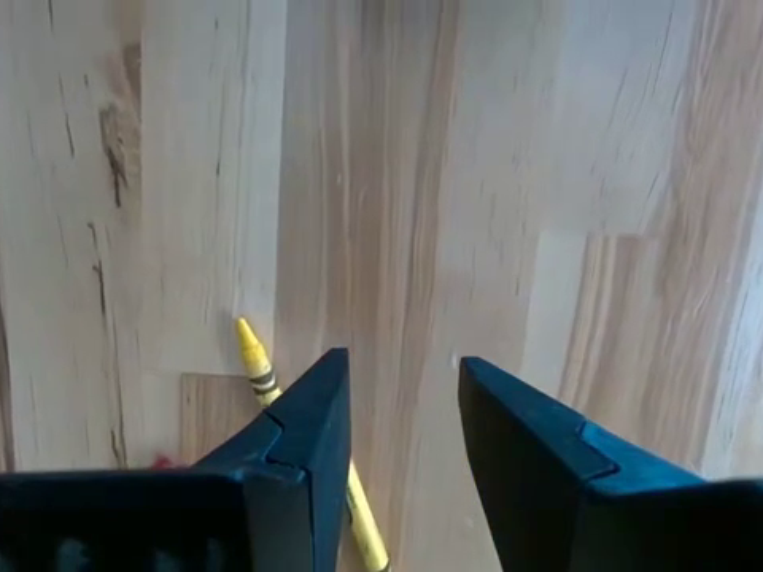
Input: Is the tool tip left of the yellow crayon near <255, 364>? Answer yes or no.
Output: no
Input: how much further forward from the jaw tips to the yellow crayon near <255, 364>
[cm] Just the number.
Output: 5.7
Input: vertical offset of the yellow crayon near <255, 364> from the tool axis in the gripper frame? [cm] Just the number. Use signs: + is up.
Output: -3.0
